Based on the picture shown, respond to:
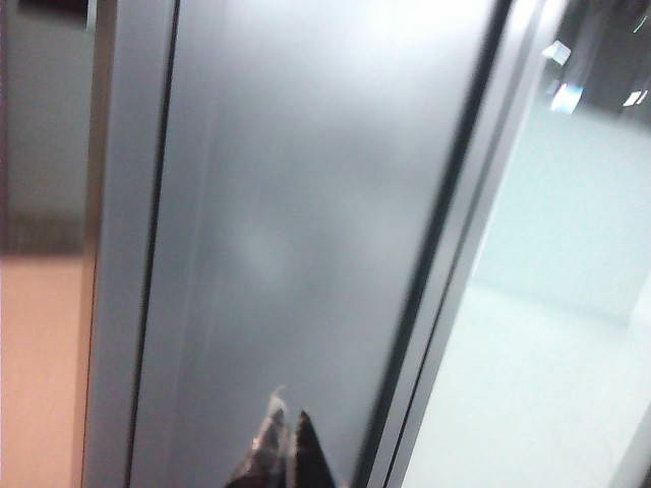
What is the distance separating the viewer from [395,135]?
32.5 centimetres

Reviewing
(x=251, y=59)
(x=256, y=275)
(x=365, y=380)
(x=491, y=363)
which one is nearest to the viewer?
(x=251, y=59)

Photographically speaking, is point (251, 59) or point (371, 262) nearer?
point (251, 59)

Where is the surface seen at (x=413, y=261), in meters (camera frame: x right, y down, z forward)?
(0.068, 0.014, 0.393)

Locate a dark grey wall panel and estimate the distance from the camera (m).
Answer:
(295, 204), 0.304 m

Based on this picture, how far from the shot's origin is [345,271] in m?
0.356

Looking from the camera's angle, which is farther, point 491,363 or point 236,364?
point 491,363

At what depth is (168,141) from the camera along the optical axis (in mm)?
240

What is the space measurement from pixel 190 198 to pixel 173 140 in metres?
0.034

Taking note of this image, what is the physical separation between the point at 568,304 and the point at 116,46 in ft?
1.958

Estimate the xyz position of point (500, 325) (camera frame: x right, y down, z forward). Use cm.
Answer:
(20.4, 9.9, 56.5)

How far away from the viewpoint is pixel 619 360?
0.717 metres

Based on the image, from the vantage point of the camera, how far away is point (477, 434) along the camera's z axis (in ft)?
2.002

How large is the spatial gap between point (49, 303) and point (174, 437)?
1996 mm

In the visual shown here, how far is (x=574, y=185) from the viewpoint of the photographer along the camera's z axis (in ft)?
1.798

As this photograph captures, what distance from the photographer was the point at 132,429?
0.986 feet

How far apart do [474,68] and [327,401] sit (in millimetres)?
294

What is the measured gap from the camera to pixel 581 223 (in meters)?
0.575
